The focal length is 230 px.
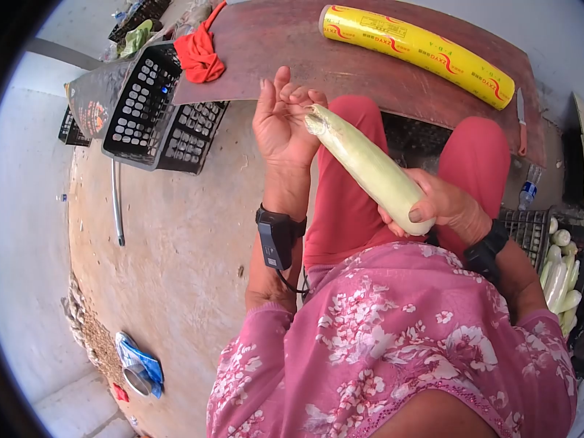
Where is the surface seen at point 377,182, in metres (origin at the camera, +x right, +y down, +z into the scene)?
(0.090, -0.040, 0.224)

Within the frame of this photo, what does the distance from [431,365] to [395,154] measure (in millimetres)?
645

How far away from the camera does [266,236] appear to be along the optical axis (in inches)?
9.56

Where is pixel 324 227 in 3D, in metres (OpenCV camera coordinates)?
(0.056, 0.015, 0.390)

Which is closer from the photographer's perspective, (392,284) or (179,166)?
(392,284)

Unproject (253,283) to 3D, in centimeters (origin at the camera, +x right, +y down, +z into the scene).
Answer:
(-5.8, 9.3, 31.6)

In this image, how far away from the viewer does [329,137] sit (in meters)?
0.22

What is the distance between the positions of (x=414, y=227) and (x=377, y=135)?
0.17m

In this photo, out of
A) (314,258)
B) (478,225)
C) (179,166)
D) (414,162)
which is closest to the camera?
(478,225)

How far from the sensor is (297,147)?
249 mm

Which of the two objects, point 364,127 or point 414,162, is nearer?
point 364,127

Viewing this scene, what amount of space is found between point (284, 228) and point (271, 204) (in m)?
0.05

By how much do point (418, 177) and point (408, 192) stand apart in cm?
4.3

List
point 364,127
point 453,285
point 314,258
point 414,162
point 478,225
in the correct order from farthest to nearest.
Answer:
1. point 414,162
2. point 314,258
3. point 364,127
4. point 478,225
5. point 453,285

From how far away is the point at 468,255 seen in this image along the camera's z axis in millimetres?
221

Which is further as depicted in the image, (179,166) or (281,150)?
(179,166)

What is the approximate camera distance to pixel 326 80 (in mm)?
397

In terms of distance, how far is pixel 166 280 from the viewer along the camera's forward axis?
0.92 m

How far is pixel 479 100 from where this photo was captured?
0.998 ft

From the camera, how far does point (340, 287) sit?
0.26 m

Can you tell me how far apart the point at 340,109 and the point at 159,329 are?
1316 millimetres

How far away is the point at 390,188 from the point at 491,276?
0.20 m

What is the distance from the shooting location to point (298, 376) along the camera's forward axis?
0.15 m
